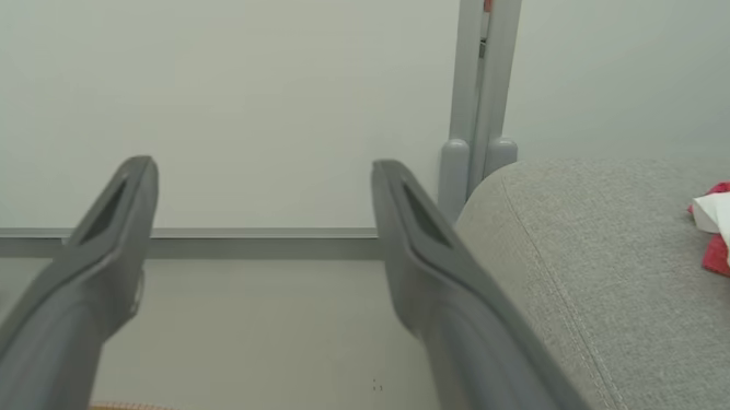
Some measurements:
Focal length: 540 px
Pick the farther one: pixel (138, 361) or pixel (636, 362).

Pixel (138, 361)

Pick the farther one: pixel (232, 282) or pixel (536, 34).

Pixel (232, 282)

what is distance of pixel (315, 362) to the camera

760 millimeters

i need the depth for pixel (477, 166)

851 millimeters

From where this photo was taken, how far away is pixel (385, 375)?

750 millimeters

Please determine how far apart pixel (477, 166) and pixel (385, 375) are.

326 millimeters

